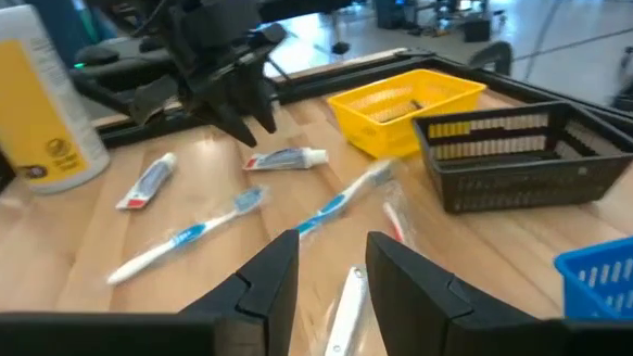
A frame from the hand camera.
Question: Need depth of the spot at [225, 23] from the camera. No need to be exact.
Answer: 30 cm.

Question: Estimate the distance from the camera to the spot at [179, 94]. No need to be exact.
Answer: 33 cm.

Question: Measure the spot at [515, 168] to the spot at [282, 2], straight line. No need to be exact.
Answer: 79 cm.

